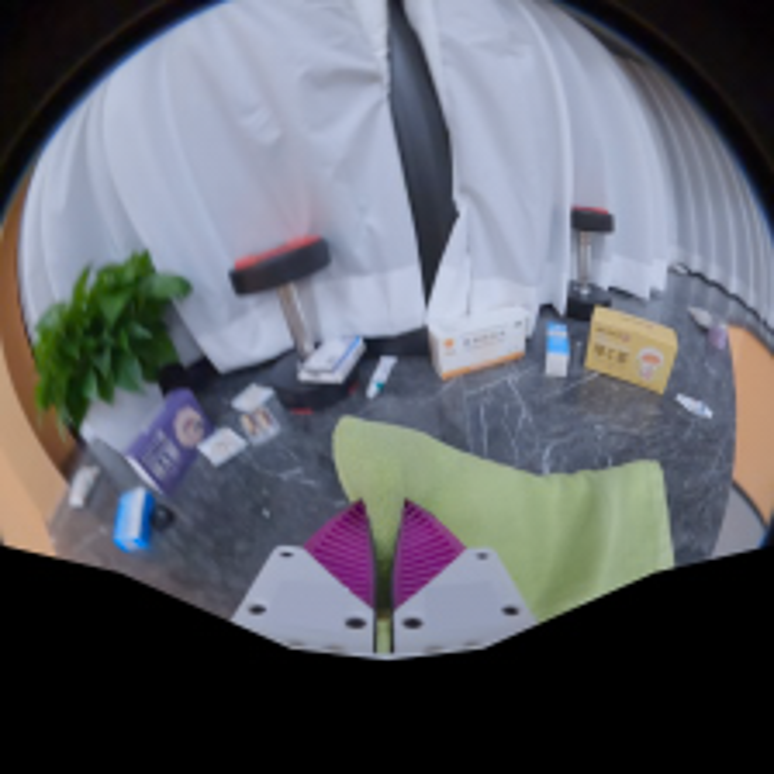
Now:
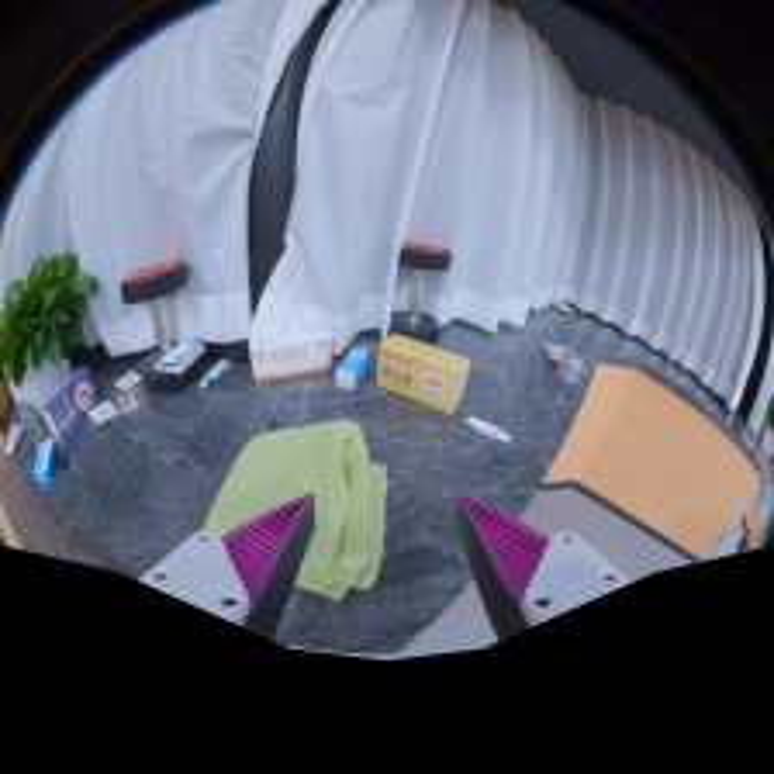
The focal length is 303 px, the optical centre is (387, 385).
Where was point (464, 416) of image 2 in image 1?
[673, 394]
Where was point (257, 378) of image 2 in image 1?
[444, 374]
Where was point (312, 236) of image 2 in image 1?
[490, 194]
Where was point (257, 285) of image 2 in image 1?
[428, 257]
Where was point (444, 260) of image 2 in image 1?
[608, 223]
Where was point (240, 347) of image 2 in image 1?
[412, 338]
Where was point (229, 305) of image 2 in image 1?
[395, 286]
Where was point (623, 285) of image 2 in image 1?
[717, 242]
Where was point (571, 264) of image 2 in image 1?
[673, 223]
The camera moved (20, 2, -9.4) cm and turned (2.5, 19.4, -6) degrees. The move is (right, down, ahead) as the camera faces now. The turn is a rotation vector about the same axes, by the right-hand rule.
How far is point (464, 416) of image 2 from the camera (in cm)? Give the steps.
Same point in image 1: (673, 394)
Lens distortion: too large to triangulate
Depth ≈ 57.1 cm
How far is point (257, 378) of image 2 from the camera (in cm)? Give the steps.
Same point in image 1: (444, 374)
Lens distortion: too large to triangulate
Depth ≈ 59.8 cm
